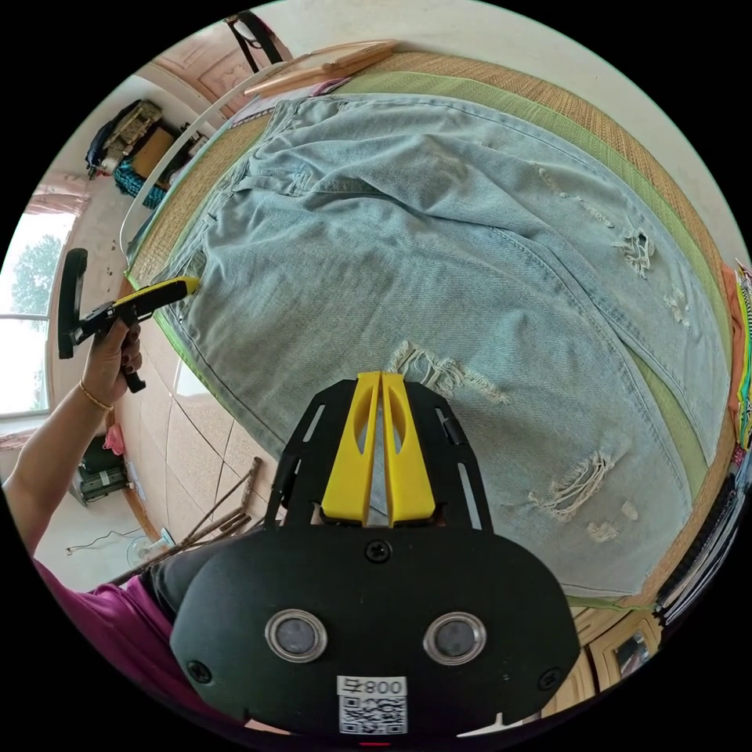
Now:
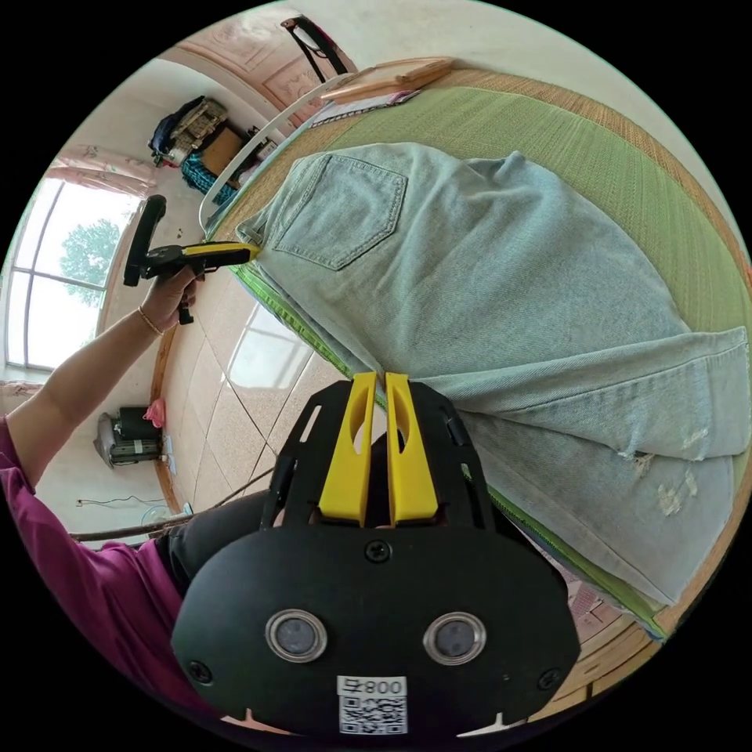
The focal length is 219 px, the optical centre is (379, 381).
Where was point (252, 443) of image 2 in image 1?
[210, 463]
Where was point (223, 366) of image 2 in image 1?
[169, 386]
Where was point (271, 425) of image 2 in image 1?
[224, 443]
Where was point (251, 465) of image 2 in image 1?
[214, 485]
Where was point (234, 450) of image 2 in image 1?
[195, 470]
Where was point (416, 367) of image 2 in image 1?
hidden
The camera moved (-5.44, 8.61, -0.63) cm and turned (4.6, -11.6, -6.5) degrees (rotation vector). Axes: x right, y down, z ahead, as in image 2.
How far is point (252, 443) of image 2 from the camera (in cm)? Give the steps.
Same point in image 1: (210, 463)
Lens distortion: too large to triangulate
Depth ≈ 110.9 cm
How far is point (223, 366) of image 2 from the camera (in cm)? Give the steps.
Same point in image 1: (169, 386)
Lens distortion: too large to triangulate
Depth ≈ 130.8 cm
